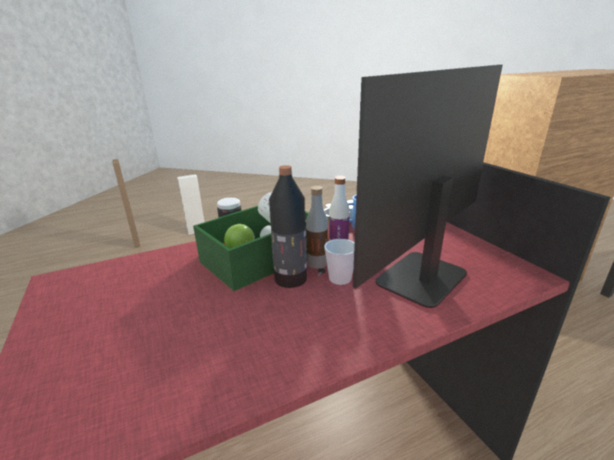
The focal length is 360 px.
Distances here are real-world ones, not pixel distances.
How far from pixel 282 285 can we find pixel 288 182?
0.905ft

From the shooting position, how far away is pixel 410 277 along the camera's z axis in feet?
3.079

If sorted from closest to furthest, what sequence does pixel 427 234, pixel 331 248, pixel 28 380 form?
pixel 28 380 < pixel 427 234 < pixel 331 248

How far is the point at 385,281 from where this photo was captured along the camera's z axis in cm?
92.5

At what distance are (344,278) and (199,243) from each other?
41.8cm

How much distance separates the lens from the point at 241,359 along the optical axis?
70.9 centimetres

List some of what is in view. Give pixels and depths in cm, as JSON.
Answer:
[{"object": "cup", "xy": [340, 261], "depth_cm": 89.3}, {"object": "bottle", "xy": [288, 231], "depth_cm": 85.4}]

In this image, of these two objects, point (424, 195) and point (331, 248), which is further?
point (331, 248)

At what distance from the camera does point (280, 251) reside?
88.4 cm

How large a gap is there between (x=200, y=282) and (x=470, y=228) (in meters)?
0.870

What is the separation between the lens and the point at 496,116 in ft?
5.611

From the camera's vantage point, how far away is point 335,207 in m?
1.026

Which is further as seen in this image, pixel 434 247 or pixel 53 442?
pixel 434 247

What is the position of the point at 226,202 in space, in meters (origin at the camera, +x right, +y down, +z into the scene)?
(-0.249, -0.087, 1.103)

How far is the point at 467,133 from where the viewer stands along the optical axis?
882mm

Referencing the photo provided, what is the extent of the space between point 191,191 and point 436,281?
2.326 metres

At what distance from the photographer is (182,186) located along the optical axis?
9.131 feet

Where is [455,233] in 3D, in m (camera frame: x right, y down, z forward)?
(0.495, 0.012, 1.186)
